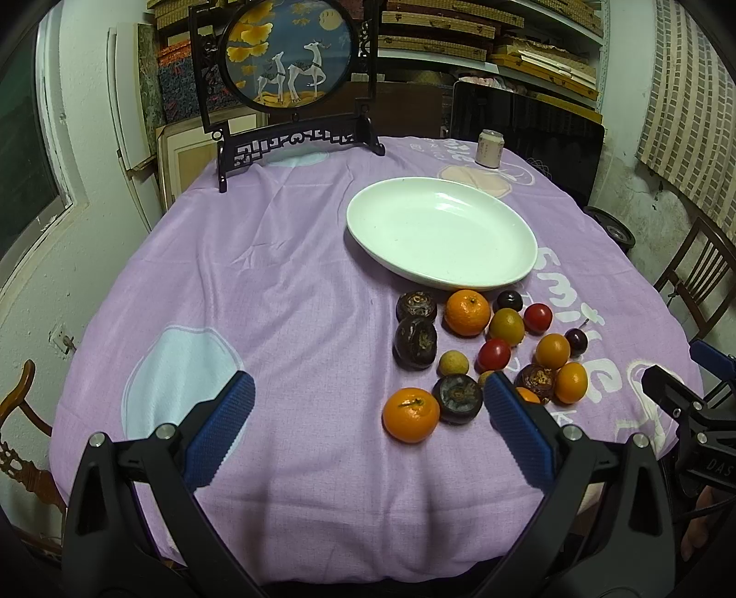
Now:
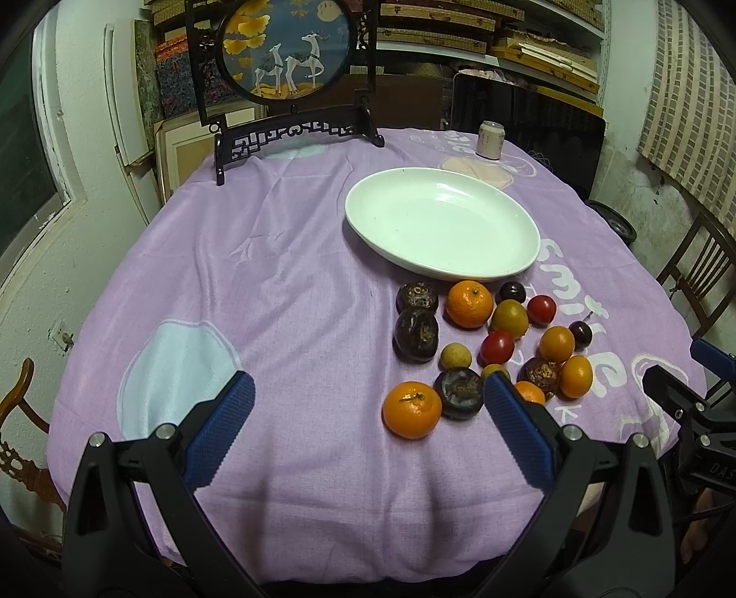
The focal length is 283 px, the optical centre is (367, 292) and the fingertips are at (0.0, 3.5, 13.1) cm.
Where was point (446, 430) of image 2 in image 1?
[444, 434]
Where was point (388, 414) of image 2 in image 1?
[387, 419]
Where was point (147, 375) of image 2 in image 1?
[152, 380]
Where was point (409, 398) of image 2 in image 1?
[408, 403]
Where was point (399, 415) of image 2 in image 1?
[398, 419]
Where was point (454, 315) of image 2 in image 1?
[452, 323]
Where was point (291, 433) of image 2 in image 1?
[293, 437]
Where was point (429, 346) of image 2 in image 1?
[428, 353]
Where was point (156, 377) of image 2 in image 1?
[160, 382]
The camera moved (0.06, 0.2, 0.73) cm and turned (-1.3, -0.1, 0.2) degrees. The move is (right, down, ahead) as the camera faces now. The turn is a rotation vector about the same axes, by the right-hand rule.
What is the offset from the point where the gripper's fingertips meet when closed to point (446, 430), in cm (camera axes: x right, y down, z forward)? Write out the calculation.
Same point in image 1: (444, 434)
Lens distortion: too large to triangulate
Estimated depth ~ 18.5 cm
Right of the camera ~ 5.8 cm
Down from the camera ~ 10.2 cm
Offset = (right, down, depth) - fingertips = (5.8, 10.2, 18.5) - (0.0, 3.5, 13.1) = (5.8, 6.7, 5.4) cm
If I closed now, would that point be between the fingertips? no
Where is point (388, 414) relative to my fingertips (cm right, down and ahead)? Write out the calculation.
Same point in image 1: (387, 419)
Lens distortion: small
With the camera's turn undone = (387, 419) rotated by (1.3, 0.1, -0.2) degrees = (388, 411)
Shift in y = 411 - 414 = -3 px, too small to triangulate
Estimated depth ~ 17.4 cm
Right of the camera ~ 1.4 cm
Down from the camera ~ 8.1 cm
Offset = (right, down, depth) - fingertips = (1.4, 8.1, 17.4) - (0.0, 3.5, 13.1) = (1.4, 4.6, 4.3) cm
If I closed now, would that point be between the fingertips? no
